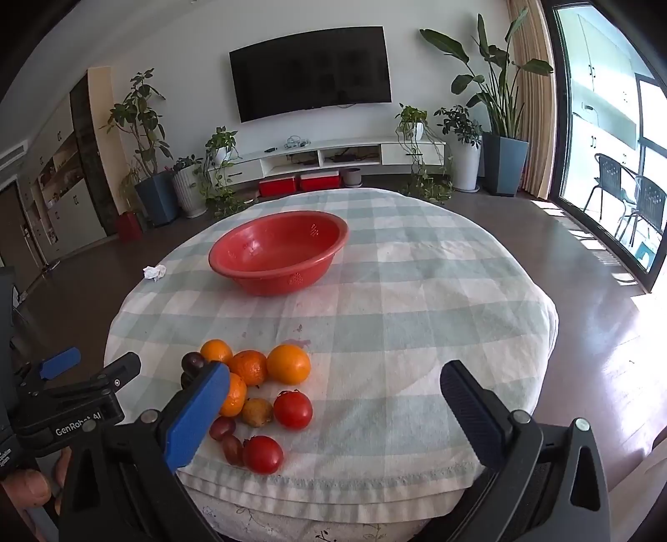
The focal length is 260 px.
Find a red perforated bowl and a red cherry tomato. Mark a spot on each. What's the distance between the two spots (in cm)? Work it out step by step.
Red perforated bowl: pixel (281, 253), depth ≈ 41.4 cm
Red cherry tomato: pixel (292, 409), depth ≈ 18.3 cm
Gap across the image ≈ 16.3 cm
Depth gap = 41.4 - 18.3 = 23.1 cm
Total distance = √(gap across the image² + depth gap²) = √(16.3² + 23.1²) = 28.3 cm
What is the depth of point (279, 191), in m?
2.174
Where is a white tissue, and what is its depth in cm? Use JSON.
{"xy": [158, 272], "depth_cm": 40.4}
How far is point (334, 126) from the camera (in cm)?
196.2
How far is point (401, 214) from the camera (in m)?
0.493
